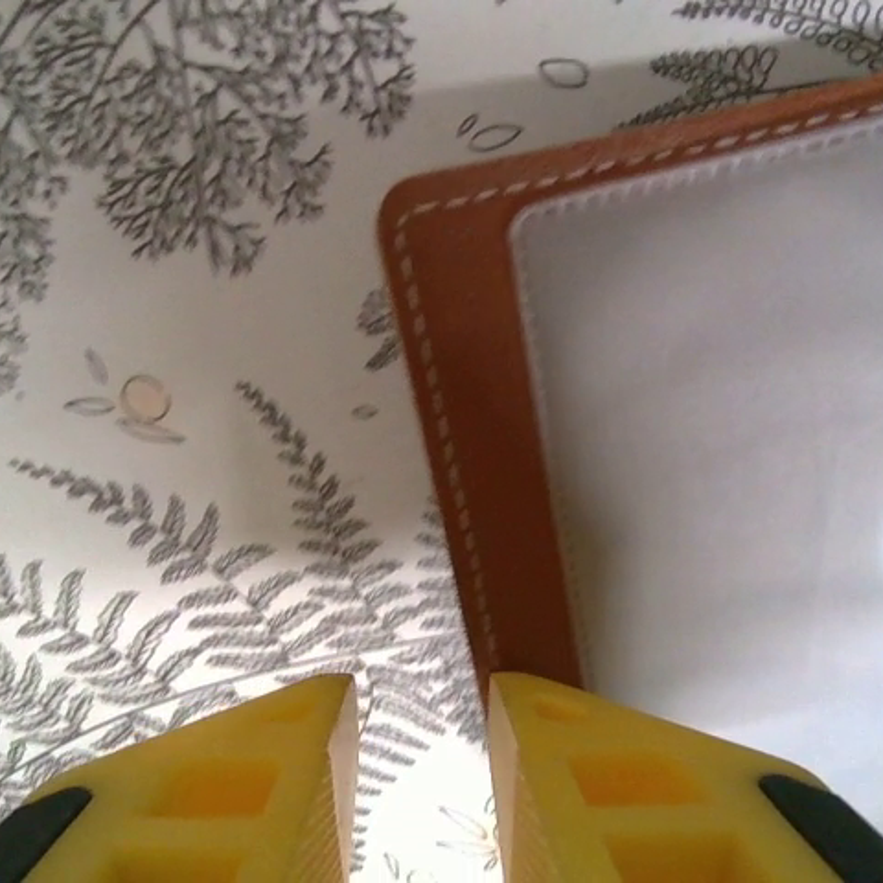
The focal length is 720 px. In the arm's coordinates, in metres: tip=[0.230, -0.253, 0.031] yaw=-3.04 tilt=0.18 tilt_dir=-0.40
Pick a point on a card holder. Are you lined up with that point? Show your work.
Card holder: pixel (699, 339)
Going straight down, the gripper lands at: (441, 614)
Offset right in the picture ≈ 0.032 m
Offset up in the picture ≈ 0.046 m
Picture right, in the arm's axes = (cos(yaw), sin(yaw)) = (cos(-3.04), sin(-3.04)) = (-0.995, -0.101)
Picture up, in the arm's axes = (-sin(yaw), cos(yaw)) = (0.101, -0.995)
Move = offset right × picture right + offset up × picture up = 0.032 × (-0.995, -0.101) + 0.046 × (0.101, -0.995) = (-0.027, -0.049) m
New position = tip + move = (0.230, -0.253) + (-0.027, -0.049) = (0.203, -0.302) m
Distance to move = √((-0.027)² + (-0.049)²) = 0.056 m
Lined up (within 0.02 m)? 0.056 ≥ 0.02, so no
